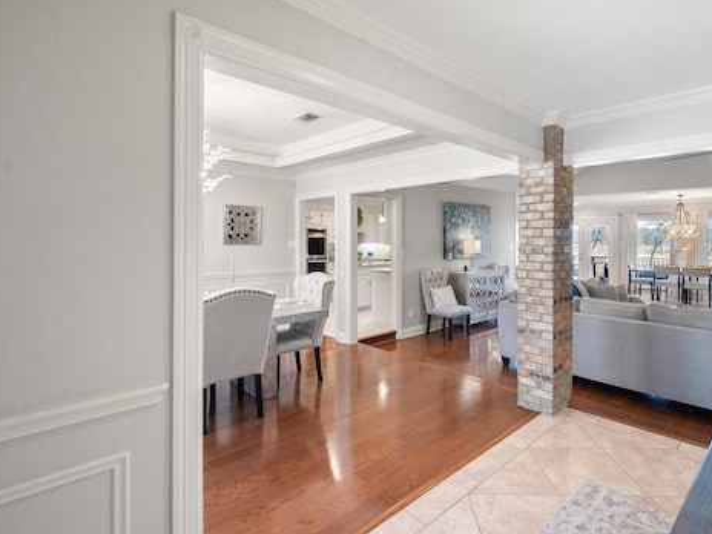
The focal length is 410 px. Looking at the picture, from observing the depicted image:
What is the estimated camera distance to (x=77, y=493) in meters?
1.22

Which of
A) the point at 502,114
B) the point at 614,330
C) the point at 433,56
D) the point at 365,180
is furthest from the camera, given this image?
the point at 365,180

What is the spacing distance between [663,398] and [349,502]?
307 centimetres

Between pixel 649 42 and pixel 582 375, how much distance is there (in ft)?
9.88

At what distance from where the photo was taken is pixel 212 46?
1.40 meters

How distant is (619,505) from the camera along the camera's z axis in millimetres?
2147

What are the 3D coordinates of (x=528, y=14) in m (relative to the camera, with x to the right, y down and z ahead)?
(0.78, -1.14, 1.76)

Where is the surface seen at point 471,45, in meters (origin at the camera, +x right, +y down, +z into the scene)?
(0.60, -1.15, 2.05)

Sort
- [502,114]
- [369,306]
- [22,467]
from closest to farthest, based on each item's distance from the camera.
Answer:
[22,467], [502,114], [369,306]

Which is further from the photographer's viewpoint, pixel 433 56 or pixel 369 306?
pixel 369 306

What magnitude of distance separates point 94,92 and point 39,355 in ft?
2.37

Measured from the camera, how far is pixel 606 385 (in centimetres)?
399

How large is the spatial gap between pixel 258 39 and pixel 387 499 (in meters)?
2.31

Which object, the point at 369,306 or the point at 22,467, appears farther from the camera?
the point at 369,306

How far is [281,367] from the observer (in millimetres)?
4717

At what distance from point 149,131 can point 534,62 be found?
203 cm

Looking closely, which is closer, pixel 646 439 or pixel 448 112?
pixel 448 112

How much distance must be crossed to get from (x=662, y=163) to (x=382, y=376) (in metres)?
6.02

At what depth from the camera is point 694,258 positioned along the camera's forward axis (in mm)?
9173

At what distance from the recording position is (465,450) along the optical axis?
111 inches

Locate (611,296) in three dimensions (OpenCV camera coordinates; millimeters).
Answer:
(3266, 372, 5075)

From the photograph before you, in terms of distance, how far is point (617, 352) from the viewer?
364cm

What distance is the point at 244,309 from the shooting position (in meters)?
3.07
